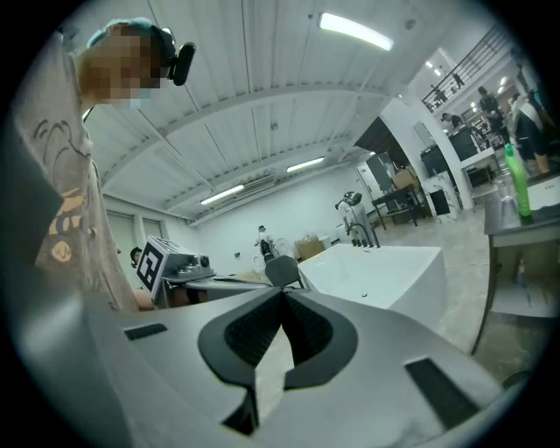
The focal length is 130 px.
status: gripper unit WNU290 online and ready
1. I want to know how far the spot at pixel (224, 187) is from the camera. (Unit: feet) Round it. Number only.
11
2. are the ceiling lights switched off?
no, they're on
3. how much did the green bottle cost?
can't tell from the photo
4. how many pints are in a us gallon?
there are 8 pints in a us gallon.
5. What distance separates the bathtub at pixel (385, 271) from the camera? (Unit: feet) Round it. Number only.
3
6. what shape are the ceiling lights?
long and rectangular
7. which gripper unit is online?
WNU290
